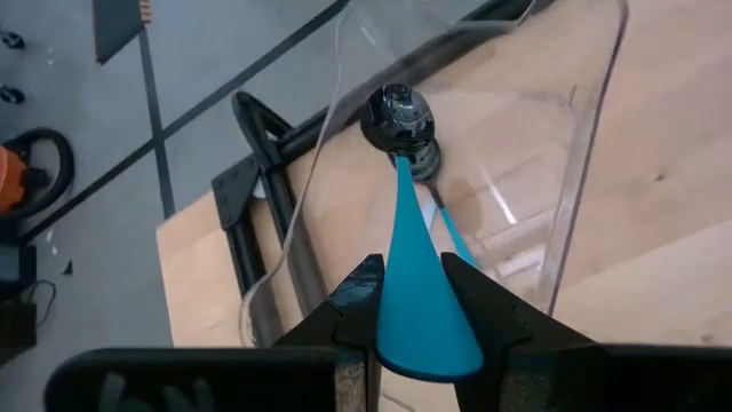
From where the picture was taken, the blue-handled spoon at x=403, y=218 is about 99 mm away.
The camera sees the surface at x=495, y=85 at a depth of 312 mm.
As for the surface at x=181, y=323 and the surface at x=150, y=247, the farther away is the surface at x=150, y=247.
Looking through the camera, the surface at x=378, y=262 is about 98 mm away.
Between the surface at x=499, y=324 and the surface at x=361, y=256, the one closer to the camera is the surface at x=499, y=324.
